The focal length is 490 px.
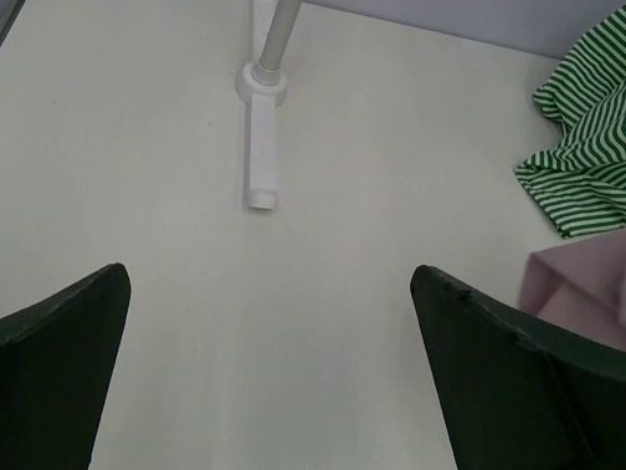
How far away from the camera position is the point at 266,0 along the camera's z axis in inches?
25.50

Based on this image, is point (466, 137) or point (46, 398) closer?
point (46, 398)

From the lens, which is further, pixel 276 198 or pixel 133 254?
pixel 276 198

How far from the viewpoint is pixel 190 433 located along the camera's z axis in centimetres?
37.9

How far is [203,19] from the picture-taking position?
63.2 cm

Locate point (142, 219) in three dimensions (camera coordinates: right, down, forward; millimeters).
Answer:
(-166, -15, 460)

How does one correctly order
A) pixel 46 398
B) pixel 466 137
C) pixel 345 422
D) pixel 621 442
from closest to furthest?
1. pixel 621 442
2. pixel 46 398
3. pixel 345 422
4. pixel 466 137

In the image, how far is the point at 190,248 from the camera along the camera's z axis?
1.507ft

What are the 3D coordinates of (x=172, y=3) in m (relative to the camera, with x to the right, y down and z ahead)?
(-0.192, -0.315, 0.633)

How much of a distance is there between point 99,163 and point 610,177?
608 mm

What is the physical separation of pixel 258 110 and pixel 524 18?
0.479 meters

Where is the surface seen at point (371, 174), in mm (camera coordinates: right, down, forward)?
(68, -71, 570)

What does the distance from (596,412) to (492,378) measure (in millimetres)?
32

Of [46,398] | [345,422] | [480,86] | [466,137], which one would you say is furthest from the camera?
[480,86]

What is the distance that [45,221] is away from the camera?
1.418ft

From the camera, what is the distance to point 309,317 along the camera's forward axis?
1.499 feet

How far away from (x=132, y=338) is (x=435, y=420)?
0.274m

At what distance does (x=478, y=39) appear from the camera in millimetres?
783

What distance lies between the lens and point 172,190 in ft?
1.594

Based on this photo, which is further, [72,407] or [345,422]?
[345,422]

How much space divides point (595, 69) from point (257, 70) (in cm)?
46.2

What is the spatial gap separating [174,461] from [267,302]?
15.3cm

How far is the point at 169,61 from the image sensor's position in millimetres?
577
